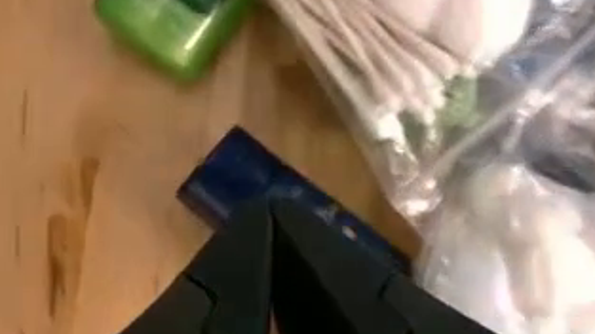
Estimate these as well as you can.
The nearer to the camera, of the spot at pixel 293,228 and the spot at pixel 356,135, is the spot at pixel 293,228.
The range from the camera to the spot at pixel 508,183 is 0.187 m.
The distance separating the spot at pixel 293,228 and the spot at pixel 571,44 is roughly 0.131 m.
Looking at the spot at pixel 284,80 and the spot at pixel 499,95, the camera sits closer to the spot at pixel 499,95.
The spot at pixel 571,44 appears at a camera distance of 0.186 m.
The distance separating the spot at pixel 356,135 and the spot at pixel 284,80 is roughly 0.048 m.
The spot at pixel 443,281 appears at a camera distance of 0.178 m.
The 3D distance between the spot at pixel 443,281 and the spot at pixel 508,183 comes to 0.035 m.
